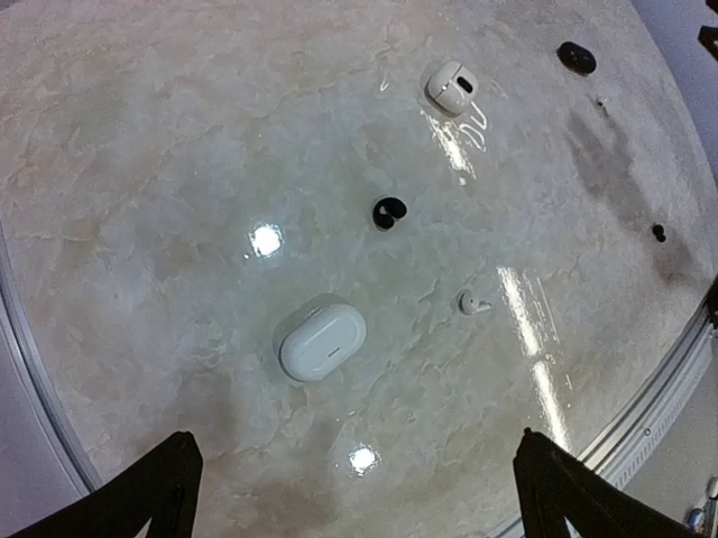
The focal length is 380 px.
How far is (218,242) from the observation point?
270 mm

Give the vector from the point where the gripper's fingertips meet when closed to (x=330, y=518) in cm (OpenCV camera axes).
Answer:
(-2.1, 15.9, 17.7)

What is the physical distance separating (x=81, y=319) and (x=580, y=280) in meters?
0.477

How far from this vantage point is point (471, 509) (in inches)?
12.14

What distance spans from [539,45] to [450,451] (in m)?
0.492

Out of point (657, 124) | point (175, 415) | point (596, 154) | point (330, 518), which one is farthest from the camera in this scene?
point (657, 124)

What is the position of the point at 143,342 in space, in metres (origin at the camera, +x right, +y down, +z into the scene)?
(-0.155, 0.057, 0.245)

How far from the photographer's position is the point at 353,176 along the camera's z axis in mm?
307

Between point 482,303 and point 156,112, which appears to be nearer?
point 156,112

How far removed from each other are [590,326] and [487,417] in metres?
0.170

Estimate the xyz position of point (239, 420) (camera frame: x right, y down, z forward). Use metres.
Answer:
(-0.086, 0.117, 0.260)

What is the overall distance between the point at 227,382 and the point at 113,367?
8.8 centimetres

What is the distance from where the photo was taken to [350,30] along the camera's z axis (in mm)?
323

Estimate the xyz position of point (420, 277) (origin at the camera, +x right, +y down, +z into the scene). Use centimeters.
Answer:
(5.4, 1.1, 31.5)

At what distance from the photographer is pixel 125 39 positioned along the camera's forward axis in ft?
0.846

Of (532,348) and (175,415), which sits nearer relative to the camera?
(175,415)

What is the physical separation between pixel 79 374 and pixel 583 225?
0.513 metres

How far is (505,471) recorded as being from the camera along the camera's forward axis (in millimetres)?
323

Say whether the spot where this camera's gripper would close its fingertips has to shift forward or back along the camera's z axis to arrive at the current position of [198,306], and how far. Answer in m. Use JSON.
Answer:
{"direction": "forward", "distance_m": 0.168}

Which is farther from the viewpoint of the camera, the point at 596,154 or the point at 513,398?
the point at 596,154

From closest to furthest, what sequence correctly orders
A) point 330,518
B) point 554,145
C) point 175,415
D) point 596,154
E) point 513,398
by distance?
1. point 175,415
2. point 330,518
3. point 513,398
4. point 554,145
5. point 596,154

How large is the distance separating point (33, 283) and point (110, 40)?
219 millimetres

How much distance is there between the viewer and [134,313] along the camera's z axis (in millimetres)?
245

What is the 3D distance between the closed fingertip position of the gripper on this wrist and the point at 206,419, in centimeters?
20.4

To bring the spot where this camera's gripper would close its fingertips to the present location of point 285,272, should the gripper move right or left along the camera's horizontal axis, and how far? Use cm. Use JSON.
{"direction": "left", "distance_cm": 5.3}

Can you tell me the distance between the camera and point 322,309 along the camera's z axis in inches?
10.85

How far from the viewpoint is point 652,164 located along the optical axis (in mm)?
464
